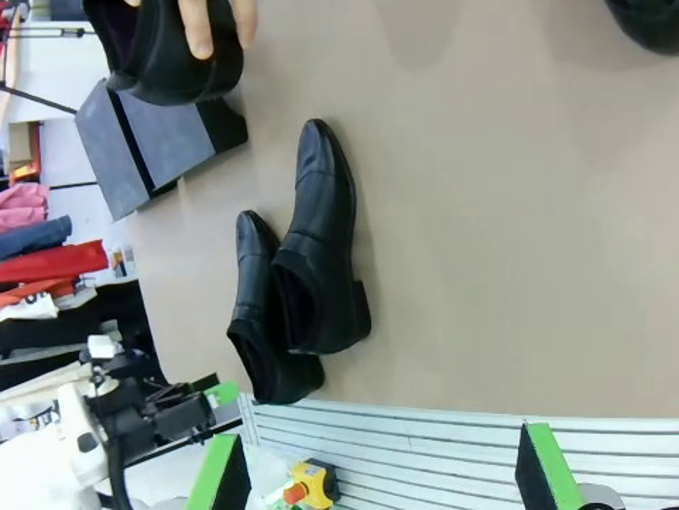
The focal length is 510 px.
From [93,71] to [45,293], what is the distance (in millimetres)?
1928

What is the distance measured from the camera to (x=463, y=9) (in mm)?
452

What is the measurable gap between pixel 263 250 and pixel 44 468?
0.39 metres

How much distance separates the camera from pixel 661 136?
1.130 feet

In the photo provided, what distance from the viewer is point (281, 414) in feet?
3.41

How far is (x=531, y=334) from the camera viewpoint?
459 millimetres

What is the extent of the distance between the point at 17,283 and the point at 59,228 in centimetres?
30.1

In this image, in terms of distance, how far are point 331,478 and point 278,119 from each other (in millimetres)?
677

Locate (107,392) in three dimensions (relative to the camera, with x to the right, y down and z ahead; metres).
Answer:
(-0.264, 0.150, 0.525)

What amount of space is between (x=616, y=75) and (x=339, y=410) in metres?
0.73

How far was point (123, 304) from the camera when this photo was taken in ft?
7.23

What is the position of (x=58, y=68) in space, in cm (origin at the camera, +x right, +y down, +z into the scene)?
(-187.9, -126.5, 292.0)

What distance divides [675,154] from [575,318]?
0.17 metres

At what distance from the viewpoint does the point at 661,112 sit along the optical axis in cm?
34.1

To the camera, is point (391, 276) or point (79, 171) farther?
point (79, 171)

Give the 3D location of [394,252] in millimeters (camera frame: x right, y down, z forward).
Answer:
(61, -3, 567)

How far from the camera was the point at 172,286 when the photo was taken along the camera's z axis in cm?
99.4

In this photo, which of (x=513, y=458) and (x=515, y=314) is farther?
(x=513, y=458)

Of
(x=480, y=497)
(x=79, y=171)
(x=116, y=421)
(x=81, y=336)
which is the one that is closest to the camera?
(x=116, y=421)

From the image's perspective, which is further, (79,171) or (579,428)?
(79,171)

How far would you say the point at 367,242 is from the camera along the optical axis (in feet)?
1.95

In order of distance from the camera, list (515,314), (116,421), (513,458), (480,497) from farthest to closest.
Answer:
(480,497) → (513,458) → (116,421) → (515,314)

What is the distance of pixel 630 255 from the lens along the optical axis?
379mm
